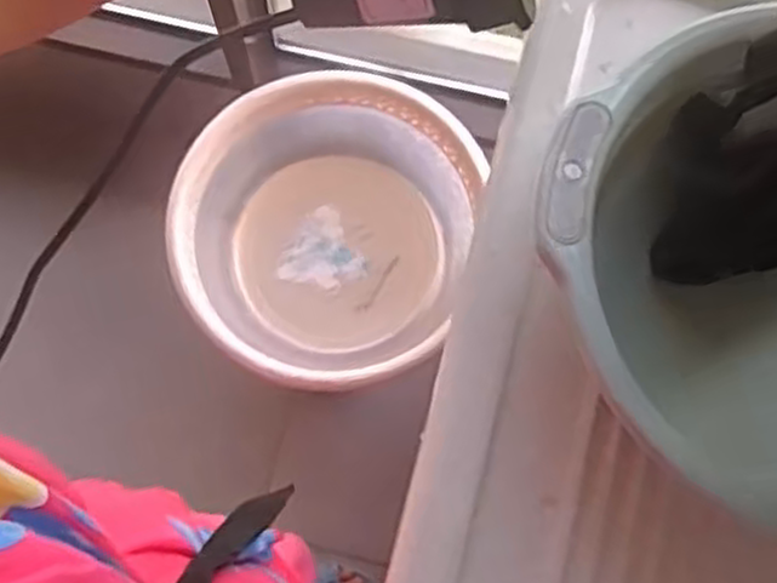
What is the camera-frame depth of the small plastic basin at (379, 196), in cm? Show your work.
Edges: (165, 222), (475, 222)
Real size across the view ≈ 36.8 cm
Size in the image = 475 - 165 = 310 px
Focal length ≈ 920 px
Distance = focal length × real size / size in the image = 920 × 36.8 / 310 = 109.2 cm
